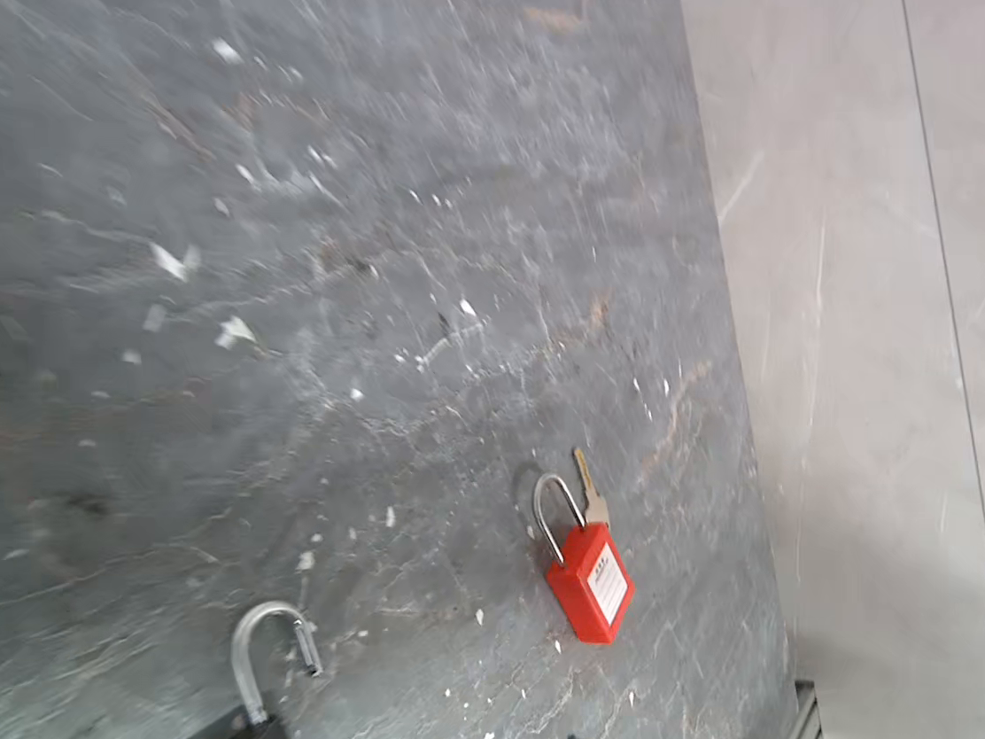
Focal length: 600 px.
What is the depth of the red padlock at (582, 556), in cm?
32.1
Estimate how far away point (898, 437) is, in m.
0.573
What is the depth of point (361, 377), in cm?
22.6
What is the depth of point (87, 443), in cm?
15.4
